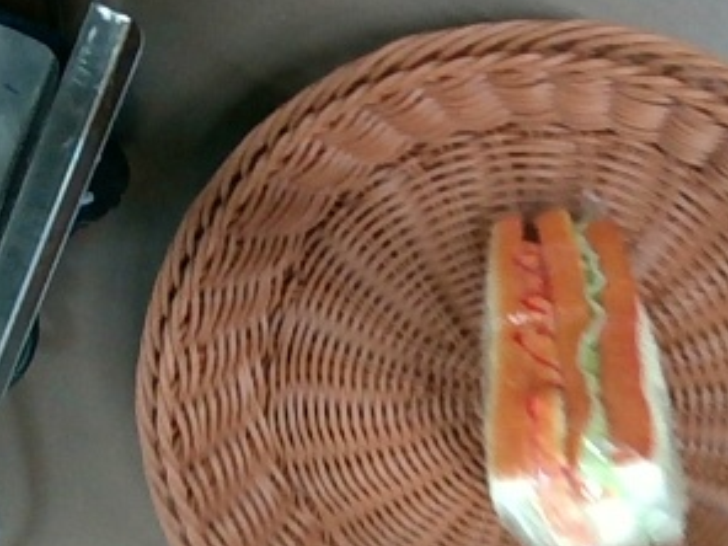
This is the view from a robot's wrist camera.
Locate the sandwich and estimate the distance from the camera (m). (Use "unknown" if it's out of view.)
576,382, 0.276 m

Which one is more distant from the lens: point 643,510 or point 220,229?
Point 220,229

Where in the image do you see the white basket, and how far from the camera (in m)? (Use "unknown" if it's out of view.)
unknown

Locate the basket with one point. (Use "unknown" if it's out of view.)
318,434

